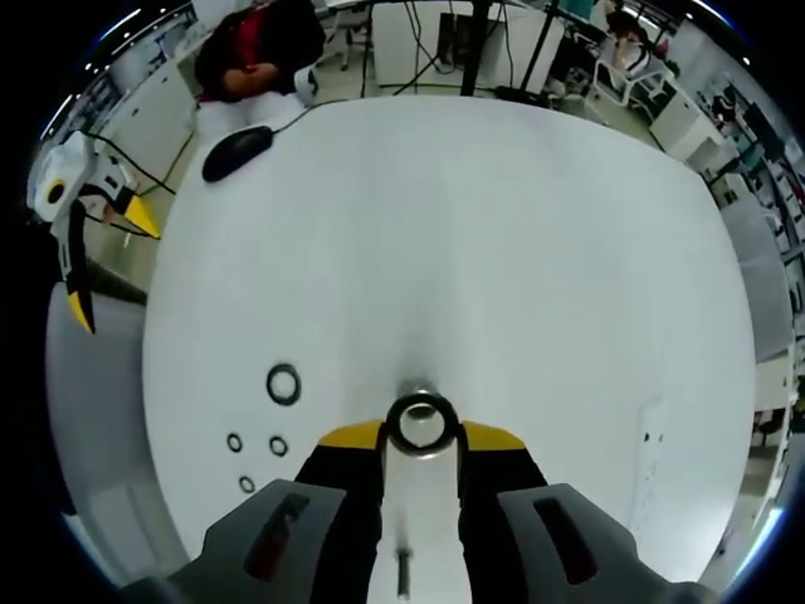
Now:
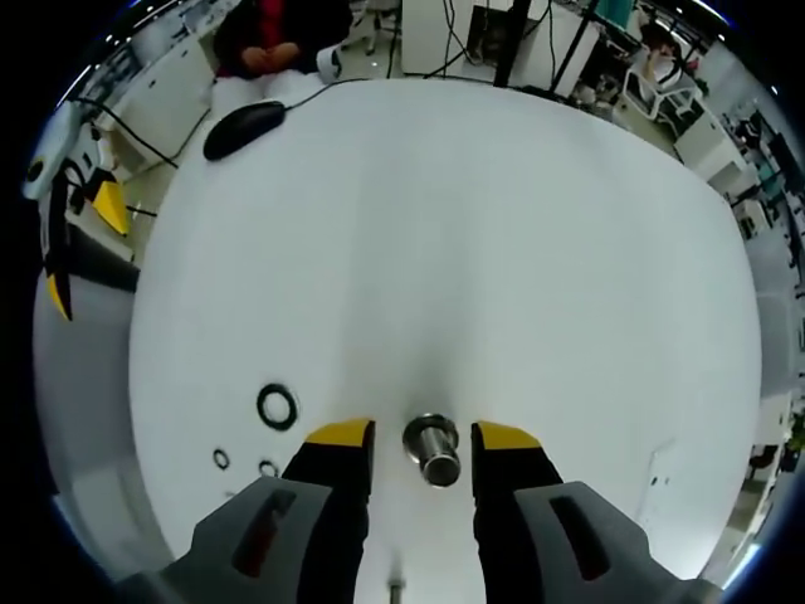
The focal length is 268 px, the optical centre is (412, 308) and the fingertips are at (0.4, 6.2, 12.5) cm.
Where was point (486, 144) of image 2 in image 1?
[456, 150]
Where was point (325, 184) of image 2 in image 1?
[314, 197]
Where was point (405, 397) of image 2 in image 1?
[396, 375]
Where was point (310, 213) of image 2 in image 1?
[302, 222]
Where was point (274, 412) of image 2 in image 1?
[282, 389]
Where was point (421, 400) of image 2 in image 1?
[411, 379]
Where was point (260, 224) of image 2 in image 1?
[260, 235]
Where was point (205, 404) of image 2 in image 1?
[218, 392]
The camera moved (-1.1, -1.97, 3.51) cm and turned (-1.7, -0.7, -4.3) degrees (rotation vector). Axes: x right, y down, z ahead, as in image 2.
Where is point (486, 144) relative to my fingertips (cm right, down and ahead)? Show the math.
In image 1: (456, 150)
Lens distortion: too large to triangulate
Depth by eye: about 21.8 cm
Right of the camera: about 7.2 cm
Down from the camera: about -16.0 cm
Offset = (right, down, depth) - fingertips = (7.2, -16.0, 21.8) - (0.4, 6.2, 12.5) = (6.8, -22.2, 9.3) cm
Between the fingers? no
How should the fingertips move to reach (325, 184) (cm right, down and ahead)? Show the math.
In image 1: (314, 197)
Lens distortion: too large to triangulate
Depth by eye: about 20.4 cm
Right of the camera: about -7.5 cm
Down from the camera: about -10.7 cm
Offset = (right, down, depth) - fingertips = (-7.5, -10.7, 20.4) - (0.4, 6.2, 12.5) = (-7.9, -16.9, 7.9) cm
Between the fingers? no
